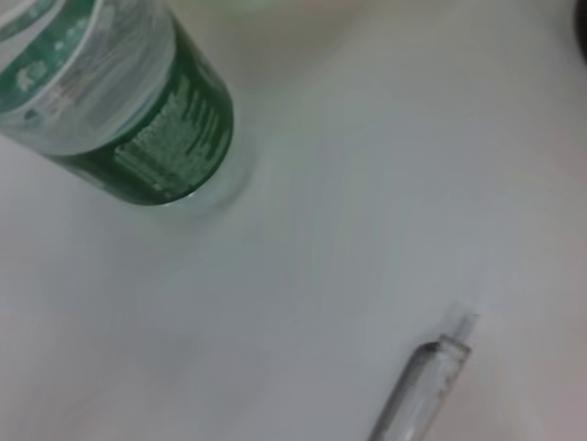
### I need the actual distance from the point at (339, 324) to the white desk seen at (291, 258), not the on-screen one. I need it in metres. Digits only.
0.030

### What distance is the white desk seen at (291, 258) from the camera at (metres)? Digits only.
0.250

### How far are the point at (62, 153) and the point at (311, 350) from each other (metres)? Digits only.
0.108

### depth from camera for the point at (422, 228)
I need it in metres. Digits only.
0.241

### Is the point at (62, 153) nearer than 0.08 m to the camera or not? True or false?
False.

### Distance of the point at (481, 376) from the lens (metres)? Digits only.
0.222

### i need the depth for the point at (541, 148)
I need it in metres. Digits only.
0.239

